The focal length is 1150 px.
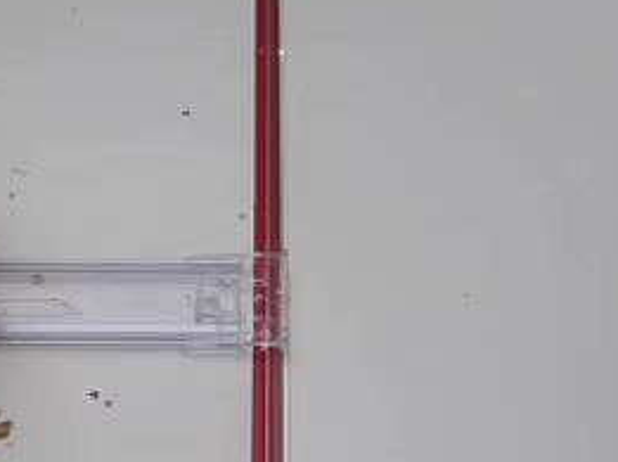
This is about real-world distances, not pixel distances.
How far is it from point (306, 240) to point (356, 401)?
6.1 cm

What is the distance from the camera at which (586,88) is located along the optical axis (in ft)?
1.389

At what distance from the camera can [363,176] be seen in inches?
15.46

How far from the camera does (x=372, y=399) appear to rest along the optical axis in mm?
339

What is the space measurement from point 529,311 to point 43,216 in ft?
0.521

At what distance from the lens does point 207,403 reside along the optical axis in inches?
13.29

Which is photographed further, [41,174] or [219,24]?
[219,24]

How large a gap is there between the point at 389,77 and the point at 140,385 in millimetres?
153

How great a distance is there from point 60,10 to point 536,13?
181 mm

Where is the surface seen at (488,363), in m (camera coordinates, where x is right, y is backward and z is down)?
(0.054, -0.349, 0.040)

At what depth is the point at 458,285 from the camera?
0.366 m

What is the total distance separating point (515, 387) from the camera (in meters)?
0.344

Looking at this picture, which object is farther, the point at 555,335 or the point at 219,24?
the point at 219,24

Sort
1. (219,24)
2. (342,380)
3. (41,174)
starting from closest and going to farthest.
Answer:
(342,380) → (41,174) → (219,24)

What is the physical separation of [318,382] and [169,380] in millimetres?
44

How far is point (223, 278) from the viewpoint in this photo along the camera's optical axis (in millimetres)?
362

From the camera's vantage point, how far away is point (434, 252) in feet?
1.225

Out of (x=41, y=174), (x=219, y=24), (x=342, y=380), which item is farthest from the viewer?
(x=219, y=24)

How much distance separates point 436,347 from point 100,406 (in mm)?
102

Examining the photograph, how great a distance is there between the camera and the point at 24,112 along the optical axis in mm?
404

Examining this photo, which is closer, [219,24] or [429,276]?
[429,276]

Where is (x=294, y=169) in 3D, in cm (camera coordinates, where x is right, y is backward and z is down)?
(-0.5, -39.4, -2.1)

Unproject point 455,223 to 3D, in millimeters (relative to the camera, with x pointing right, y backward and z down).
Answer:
(48, -381, -2)
